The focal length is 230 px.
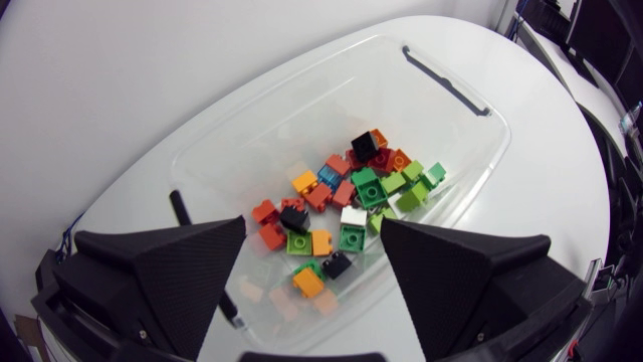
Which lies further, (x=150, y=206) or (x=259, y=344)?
(x=150, y=206)

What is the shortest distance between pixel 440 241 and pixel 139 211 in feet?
1.601

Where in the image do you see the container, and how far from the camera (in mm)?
[252, 132], 217 mm

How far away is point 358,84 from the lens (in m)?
0.262

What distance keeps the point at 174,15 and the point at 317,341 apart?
17.97 inches

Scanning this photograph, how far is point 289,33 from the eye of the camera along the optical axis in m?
0.442

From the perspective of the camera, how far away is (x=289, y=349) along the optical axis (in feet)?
0.350

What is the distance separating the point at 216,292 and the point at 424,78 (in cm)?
26.8

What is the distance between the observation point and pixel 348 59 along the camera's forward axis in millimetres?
228

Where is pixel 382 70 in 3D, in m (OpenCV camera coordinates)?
(0.089, -0.118, 0.261)

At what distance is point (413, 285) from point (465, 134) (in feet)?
0.660

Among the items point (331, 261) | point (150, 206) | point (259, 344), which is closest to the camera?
point (259, 344)

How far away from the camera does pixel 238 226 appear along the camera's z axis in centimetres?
10.6

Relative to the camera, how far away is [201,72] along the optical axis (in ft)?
1.281

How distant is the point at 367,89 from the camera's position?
0.278 meters

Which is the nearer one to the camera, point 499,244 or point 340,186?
point 499,244

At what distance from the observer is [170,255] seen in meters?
0.054

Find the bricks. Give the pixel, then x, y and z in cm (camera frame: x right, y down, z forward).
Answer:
(352, 191), at (5.2, 3.6, 29.4)

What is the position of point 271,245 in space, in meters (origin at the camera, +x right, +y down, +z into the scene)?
(-0.051, 0.104, 0.274)
